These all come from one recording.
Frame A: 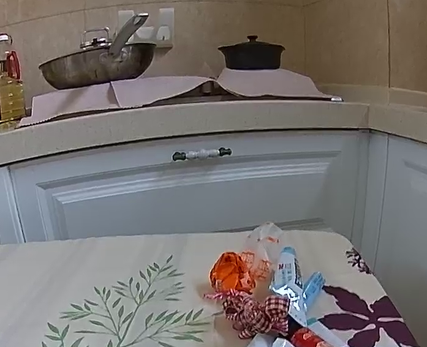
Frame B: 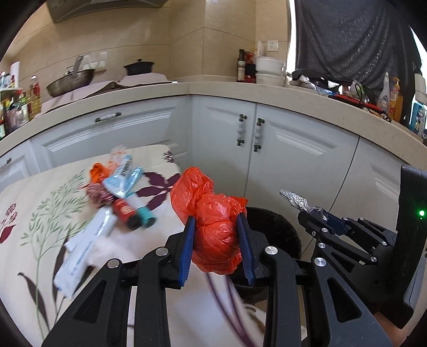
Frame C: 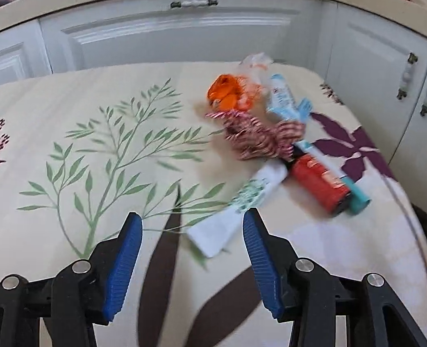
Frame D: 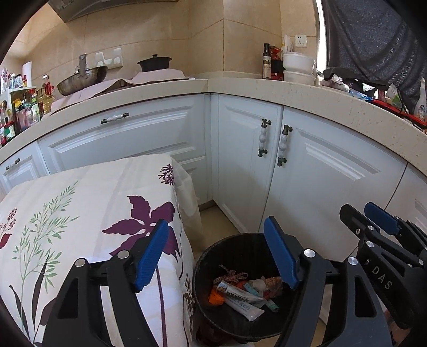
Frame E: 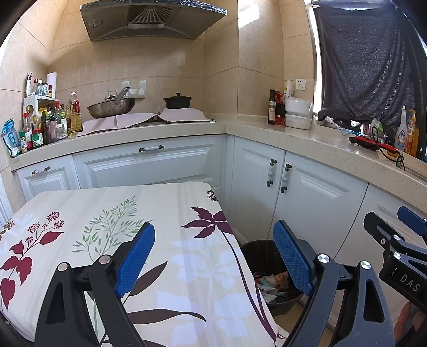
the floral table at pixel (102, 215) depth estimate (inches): 14.2
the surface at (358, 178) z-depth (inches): 13.9
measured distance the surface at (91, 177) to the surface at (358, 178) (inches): 40.3
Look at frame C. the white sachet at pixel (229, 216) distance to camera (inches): 6.4
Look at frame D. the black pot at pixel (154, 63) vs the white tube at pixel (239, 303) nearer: white tube
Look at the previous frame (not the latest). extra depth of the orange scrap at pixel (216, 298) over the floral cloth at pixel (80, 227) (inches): 6.2
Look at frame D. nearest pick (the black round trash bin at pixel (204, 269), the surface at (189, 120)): black round trash bin at pixel (204, 269)
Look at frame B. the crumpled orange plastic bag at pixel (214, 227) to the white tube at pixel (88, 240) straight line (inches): 6.3
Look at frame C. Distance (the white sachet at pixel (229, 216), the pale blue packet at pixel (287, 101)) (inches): 5.2
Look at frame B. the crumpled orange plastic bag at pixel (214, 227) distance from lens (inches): 4.2
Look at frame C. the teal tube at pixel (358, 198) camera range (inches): 6.7
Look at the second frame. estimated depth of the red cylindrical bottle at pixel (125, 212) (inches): 7.4
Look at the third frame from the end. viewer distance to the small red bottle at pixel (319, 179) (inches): 6.9
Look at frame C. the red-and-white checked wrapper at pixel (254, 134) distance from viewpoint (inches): 7.7
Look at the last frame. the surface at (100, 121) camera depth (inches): 28.0
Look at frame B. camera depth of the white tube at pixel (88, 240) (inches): 5.5
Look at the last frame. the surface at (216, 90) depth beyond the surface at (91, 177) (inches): 20.0
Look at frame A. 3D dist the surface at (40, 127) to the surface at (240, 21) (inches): 34.3
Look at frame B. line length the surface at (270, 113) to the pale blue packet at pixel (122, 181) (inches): 17.6
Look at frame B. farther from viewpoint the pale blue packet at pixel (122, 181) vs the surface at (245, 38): surface at (245, 38)
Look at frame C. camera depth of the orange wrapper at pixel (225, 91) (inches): 9.8
